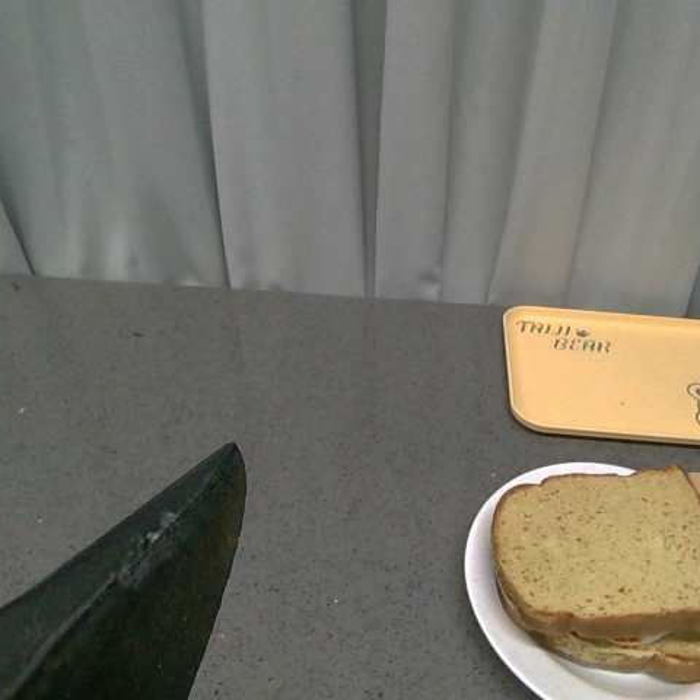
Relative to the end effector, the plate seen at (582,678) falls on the right.
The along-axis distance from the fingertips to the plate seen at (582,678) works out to 121 millimetres.
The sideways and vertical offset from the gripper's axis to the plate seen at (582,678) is 79 millimetres to the right and 266 millimetres down.
